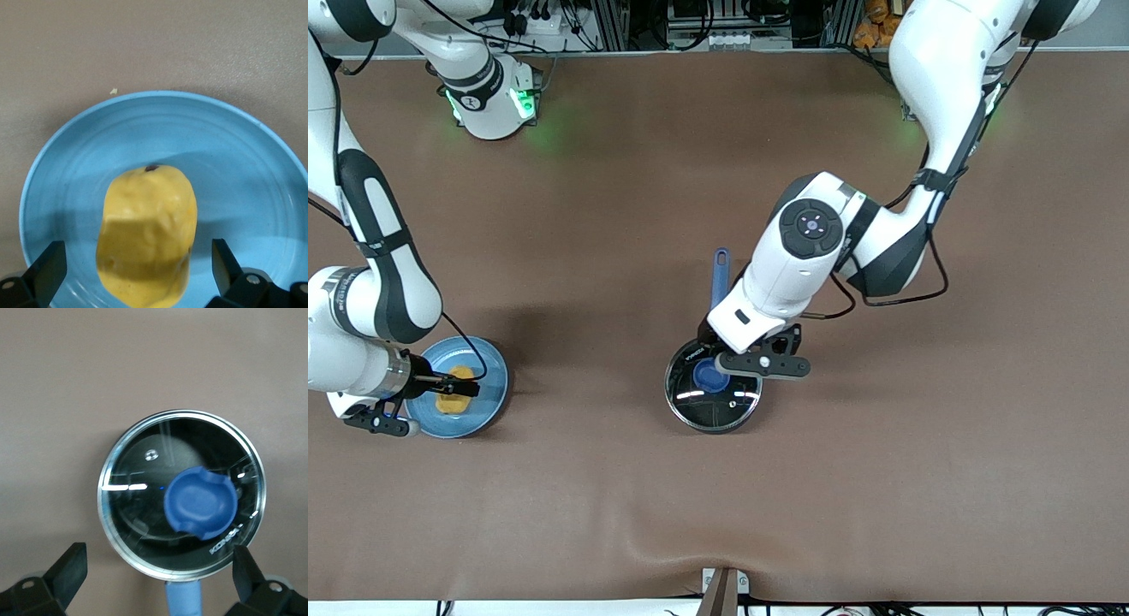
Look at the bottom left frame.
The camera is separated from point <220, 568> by 24.6cm.
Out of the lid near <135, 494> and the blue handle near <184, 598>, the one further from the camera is the lid.
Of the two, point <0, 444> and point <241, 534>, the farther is point <0, 444>.
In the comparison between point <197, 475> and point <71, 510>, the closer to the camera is point <197, 475>.
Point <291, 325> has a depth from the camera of 35.4cm.
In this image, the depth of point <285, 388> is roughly 35.2cm.
